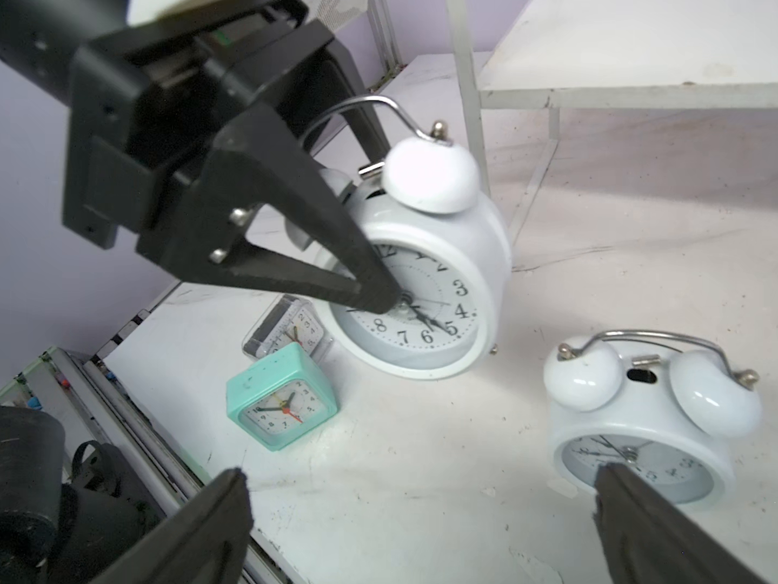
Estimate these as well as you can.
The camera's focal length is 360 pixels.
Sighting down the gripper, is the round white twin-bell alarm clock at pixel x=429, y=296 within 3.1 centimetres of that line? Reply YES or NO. YES
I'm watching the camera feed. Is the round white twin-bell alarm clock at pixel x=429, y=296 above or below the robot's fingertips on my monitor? The round white twin-bell alarm clock at pixel x=429, y=296 appears above the robot's fingertips in the image.
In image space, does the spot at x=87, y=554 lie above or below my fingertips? In the image, the spot at x=87, y=554 is below the fingertips.
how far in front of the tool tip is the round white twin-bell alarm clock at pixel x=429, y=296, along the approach 73 millimetres along the approach axis.
